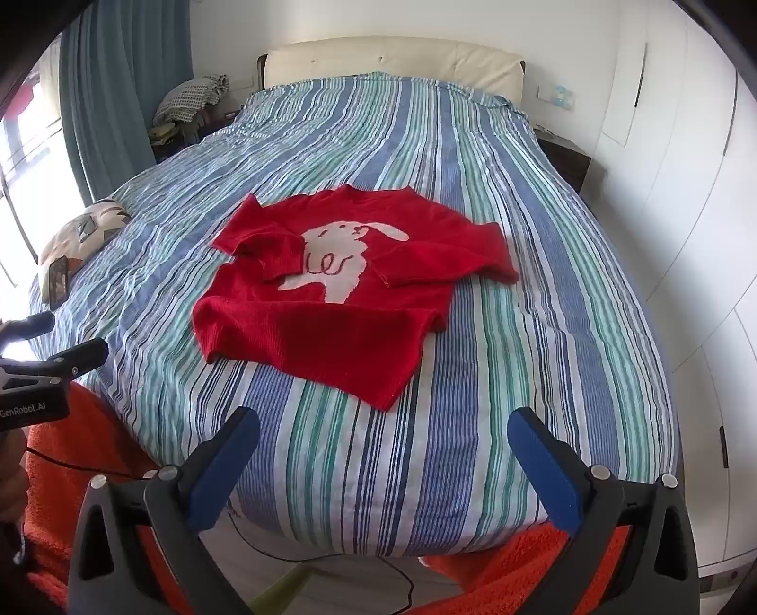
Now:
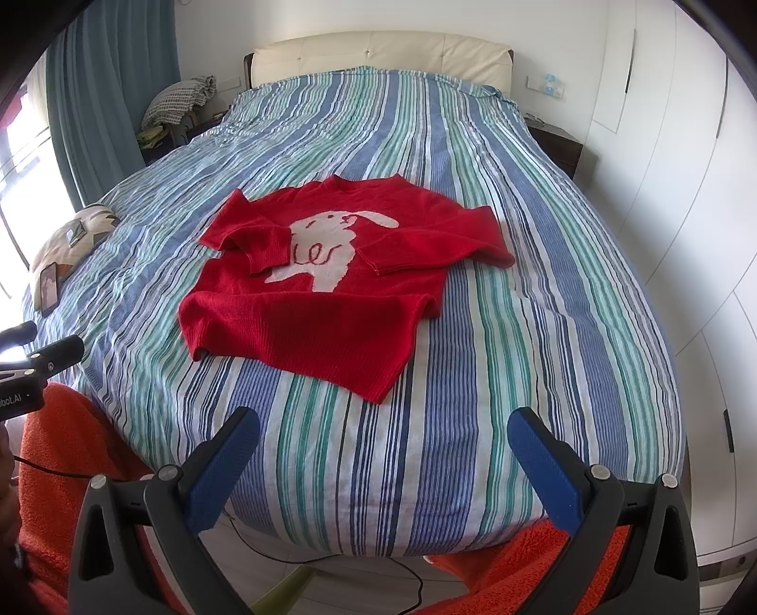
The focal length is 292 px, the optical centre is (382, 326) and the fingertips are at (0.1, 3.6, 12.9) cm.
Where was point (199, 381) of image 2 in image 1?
[213, 382]
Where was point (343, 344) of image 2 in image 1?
[353, 354]
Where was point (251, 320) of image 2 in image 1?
[265, 327]
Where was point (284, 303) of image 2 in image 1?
[297, 312]
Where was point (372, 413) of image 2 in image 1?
[379, 419]
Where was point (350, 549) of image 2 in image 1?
[352, 548]
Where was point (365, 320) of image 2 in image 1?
[375, 331]
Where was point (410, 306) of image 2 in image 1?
[418, 319]
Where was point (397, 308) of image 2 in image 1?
[405, 321]
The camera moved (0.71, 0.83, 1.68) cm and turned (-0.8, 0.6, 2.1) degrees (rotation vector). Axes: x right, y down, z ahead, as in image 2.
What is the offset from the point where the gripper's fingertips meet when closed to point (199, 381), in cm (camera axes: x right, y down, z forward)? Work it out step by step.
Match in image 1: (213, 382)
Lens distortion: too large to triangulate
Estimated depth ≈ 28.3 cm
Right of the camera ≈ -21.0 cm
Down from the camera ≈ 6.3 cm
Offset = (right, down, depth) - fingertips = (-21.0, 6.3, 28.3) - (0.1, 3.6, 12.9) = (-21.1, 2.7, 15.4) cm
Is that point where the fingertips would close? no
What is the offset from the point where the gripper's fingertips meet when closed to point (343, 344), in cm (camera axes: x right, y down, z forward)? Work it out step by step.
Match in image 1: (353, 354)
Lens distortion: small
With the camera's turn undone = (353, 354) rotated by (0.8, -0.6, -2.1) degrees = (351, 351)
Shift in x = 351 - 343 = 8 px, too small to triangulate
Estimated depth ≈ 30.2 cm
Right of the camera = (x - centre x) * depth / focal length = (343 - 382) * 30.2 / 292 = -4.0 cm
Down from the camera = (y - centre y) * depth / focal length = (344 - 326) * 30.2 / 292 = 1.9 cm
Offset = (right, down, depth) - fingertips = (-4.0, 1.9, 30.2) - (0.1, 3.6, 12.9) = (-4.1, -1.7, 17.3) cm
Is that point where the fingertips would close? no
